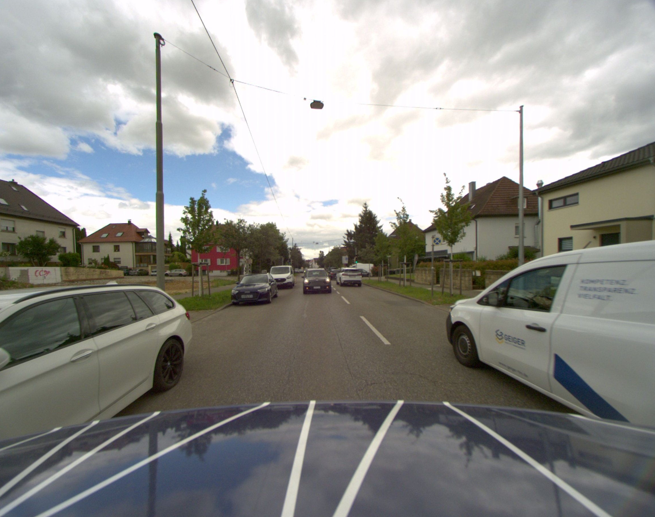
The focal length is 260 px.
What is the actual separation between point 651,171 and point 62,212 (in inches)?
2397

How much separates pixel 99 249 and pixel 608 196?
7822 centimetres

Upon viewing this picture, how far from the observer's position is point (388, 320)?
830 cm

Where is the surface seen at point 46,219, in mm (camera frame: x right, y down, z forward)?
(-38200, -5303, 33248)

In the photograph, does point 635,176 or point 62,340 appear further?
point 635,176

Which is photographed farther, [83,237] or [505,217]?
[83,237]

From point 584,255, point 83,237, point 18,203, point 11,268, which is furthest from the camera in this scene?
point 83,237

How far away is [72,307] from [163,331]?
1.17m

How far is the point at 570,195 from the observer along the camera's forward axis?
18638 mm

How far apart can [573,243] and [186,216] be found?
2369 cm

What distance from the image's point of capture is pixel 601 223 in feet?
50.8

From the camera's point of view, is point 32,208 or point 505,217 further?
point 32,208

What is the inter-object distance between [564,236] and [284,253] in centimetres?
4473

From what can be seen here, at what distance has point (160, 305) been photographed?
3.74 meters

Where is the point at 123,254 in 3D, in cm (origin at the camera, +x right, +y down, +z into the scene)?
(-4578, -84, 5537)

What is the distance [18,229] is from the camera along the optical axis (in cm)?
3019

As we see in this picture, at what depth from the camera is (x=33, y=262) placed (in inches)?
1166

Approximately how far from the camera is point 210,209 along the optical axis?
12.2m

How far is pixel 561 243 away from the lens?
19.3 m

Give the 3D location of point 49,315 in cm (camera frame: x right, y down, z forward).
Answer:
(-248, 51, 214)

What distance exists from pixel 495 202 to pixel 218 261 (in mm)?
50710

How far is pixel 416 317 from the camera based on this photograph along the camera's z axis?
903cm

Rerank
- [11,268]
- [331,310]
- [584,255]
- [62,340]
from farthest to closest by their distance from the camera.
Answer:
[11,268] > [584,255] > [331,310] > [62,340]
